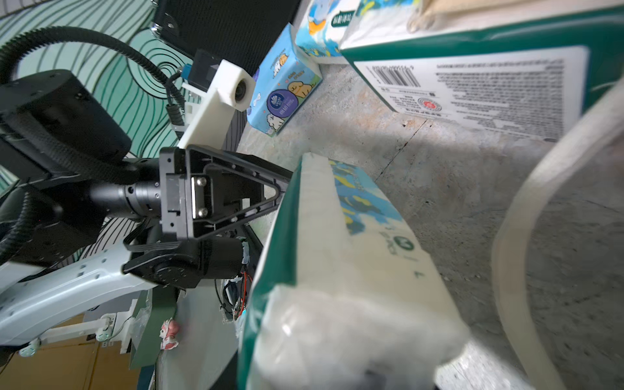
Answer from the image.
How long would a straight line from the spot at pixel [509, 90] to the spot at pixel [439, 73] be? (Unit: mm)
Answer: 34
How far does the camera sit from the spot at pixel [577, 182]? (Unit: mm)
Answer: 122
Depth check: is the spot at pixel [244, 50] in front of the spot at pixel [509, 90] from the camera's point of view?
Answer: No.
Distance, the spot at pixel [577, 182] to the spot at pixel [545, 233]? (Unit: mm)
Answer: 31
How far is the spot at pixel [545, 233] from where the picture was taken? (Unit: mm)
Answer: 126
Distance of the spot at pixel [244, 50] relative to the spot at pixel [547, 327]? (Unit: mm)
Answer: 523
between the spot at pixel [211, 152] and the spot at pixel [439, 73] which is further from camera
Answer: spot at pixel [211, 152]
